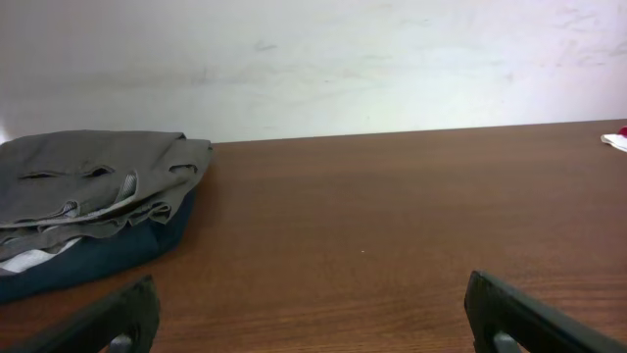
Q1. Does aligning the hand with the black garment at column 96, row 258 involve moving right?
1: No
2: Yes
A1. 1

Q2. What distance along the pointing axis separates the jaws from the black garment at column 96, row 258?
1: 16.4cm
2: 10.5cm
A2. 1

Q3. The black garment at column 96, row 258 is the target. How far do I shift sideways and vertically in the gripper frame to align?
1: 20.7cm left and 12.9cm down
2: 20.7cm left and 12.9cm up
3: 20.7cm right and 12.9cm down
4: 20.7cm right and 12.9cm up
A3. 1

